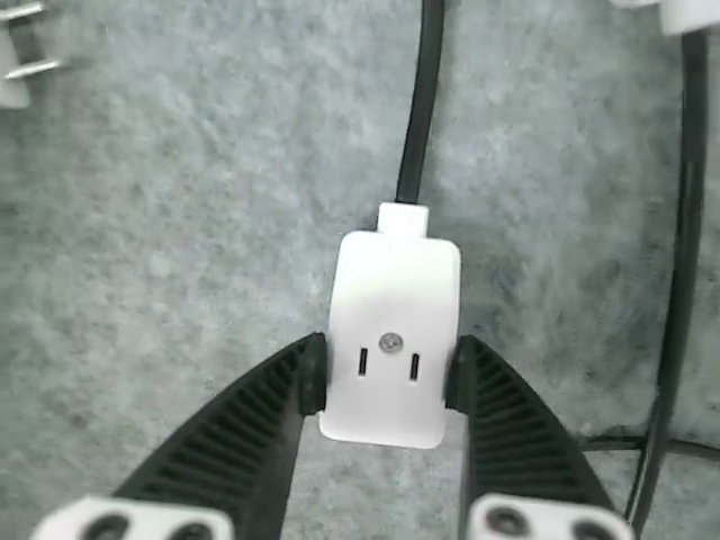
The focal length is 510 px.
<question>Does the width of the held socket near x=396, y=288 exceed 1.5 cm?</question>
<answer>Yep.</answer>
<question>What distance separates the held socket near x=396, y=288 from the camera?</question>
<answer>Roughly 11.8 cm.</answer>
